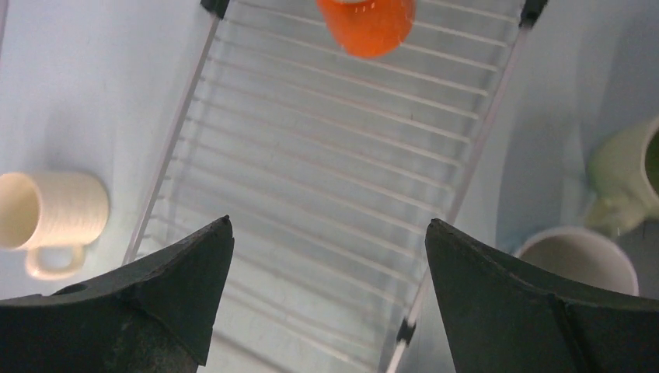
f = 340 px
Depth estimate for the pale green mug, please. I need it in cm. Number only.
26.3
Sideways distance, fingertips to the pale green mug (cm)?
23.3 to the right
Does the cup at x=54, y=202 appear on the left or right relative to the tool tip?
left
Robot self-check: advance 16 centimeters in gripper direction; still short of the dish rack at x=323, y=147? Reply YES or NO.
YES.
